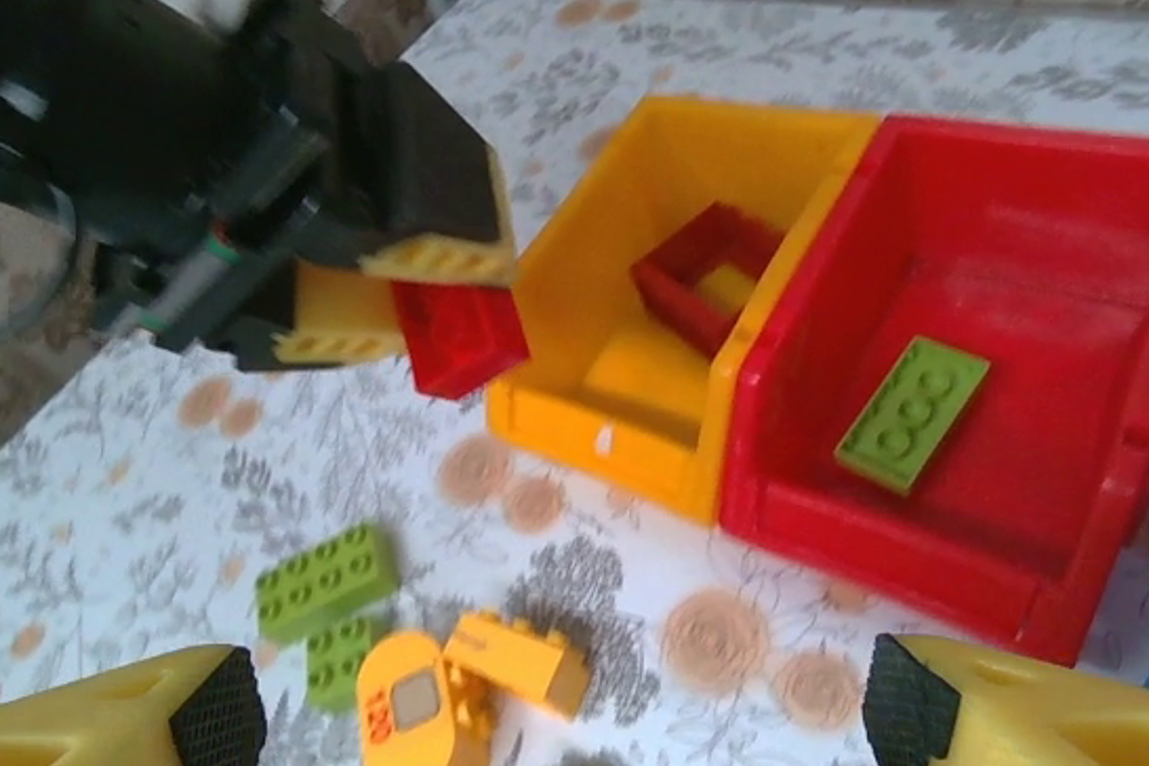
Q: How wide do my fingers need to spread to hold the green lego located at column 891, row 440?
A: 0.032 m.
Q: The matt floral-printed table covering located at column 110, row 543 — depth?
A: 0.472 m.
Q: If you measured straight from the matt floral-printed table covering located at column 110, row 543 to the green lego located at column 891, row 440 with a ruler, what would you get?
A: 0.424 m.
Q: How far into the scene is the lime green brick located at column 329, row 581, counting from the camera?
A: 0.372 m.
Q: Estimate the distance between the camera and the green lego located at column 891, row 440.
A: 0.322 m.
